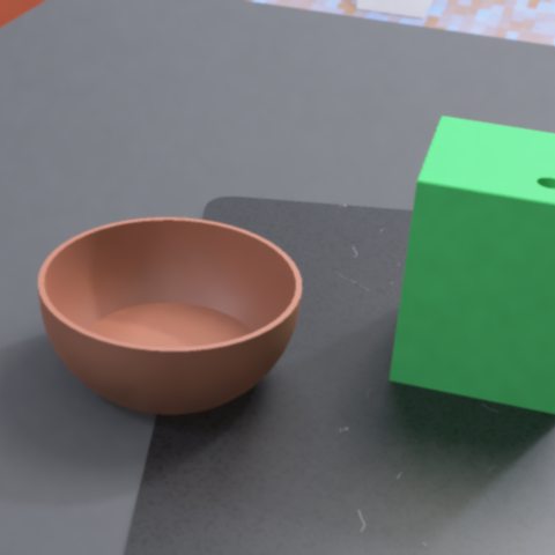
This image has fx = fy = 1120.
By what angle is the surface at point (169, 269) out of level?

roughly 68 deg

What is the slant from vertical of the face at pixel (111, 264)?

roughly 14 deg

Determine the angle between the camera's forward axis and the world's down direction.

roughly 60 deg

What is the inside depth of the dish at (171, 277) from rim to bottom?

roughly 29 mm

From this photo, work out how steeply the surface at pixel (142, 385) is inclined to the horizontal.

roughly 75 deg

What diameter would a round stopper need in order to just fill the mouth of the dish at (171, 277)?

roughly 82 mm

